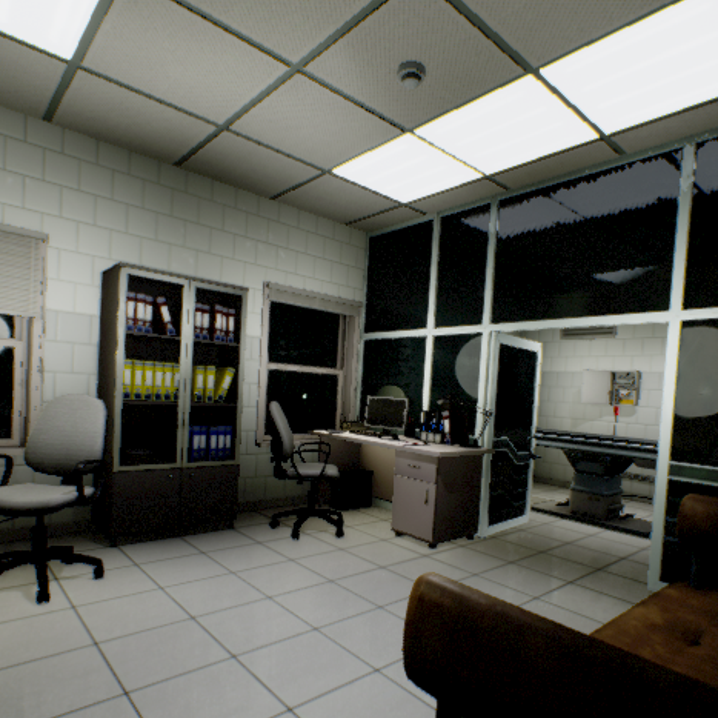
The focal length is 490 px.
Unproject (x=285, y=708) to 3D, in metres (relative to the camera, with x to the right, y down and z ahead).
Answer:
(-0.31, 1.47, 1.92)

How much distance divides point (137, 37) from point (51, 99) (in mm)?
1150

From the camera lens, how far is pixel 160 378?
4.20 m

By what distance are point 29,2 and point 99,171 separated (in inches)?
62.5

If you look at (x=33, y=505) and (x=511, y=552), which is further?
(x=511, y=552)

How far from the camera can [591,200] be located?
4199mm

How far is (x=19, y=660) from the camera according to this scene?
2.16 metres

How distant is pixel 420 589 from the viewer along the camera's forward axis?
3.24ft

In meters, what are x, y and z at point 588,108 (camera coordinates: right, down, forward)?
(1.51, -1.62, 3.44)

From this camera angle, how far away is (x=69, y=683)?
6.58 ft

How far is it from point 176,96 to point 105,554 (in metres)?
3.33

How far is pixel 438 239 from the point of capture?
5.38 m

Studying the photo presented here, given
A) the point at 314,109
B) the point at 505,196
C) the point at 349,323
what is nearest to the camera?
the point at 314,109

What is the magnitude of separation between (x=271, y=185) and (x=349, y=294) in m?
1.60

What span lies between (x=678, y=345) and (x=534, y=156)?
184cm

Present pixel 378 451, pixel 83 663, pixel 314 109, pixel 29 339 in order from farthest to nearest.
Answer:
pixel 378 451 → pixel 29 339 → pixel 314 109 → pixel 83 663

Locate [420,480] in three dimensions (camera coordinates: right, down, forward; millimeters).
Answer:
(551, 1101, 4299)

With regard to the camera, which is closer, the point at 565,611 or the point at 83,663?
the point at 83,663

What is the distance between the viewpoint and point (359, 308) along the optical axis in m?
6.15

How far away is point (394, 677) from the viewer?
218cm

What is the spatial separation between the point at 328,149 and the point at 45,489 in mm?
3293

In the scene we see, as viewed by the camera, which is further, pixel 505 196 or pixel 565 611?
pixel 505 196

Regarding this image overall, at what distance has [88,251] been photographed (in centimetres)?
423
